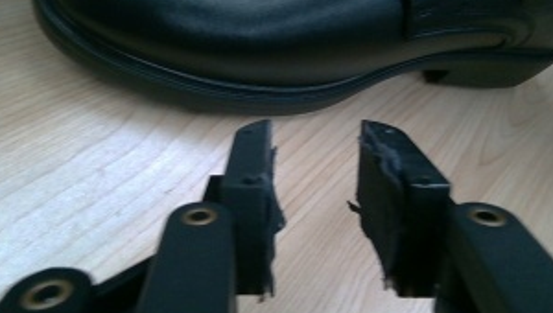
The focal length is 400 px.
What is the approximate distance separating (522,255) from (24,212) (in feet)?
0.473

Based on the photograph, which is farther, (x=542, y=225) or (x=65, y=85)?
(x=542, y=225)

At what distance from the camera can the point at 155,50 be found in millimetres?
146

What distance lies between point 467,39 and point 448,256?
14.0 cm

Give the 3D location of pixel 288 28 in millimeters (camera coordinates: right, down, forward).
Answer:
(5, -48, 150)

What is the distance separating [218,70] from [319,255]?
8.7 centimetres

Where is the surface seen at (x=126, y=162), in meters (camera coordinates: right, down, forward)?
(-0.058, 0.002, 0.154)

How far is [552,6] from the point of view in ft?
0.530

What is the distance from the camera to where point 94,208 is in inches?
5.68

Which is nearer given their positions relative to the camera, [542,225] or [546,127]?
[542,225]

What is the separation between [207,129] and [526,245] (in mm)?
130

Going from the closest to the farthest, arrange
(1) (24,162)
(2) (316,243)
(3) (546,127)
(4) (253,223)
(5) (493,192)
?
1. (4) (253,223)
2. (1) (24,162)
3. (2) (316,243)
4. (5) (493,192)
5. (3) (546,127)

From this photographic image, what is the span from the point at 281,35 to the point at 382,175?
0.082 meters

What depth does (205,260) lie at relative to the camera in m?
0.062

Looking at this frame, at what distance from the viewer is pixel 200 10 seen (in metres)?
0.142

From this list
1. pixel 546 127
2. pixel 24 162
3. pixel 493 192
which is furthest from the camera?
pixel 546 127

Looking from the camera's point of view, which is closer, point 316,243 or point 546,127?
point 316,243

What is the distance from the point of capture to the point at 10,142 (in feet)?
0.464

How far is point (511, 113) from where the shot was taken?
25.5 centimetres

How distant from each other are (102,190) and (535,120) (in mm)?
263

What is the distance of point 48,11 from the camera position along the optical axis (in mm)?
143

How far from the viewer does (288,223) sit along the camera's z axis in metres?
0.171

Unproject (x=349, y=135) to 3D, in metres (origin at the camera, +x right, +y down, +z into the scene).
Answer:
(0.036, -0.011, 0.200)
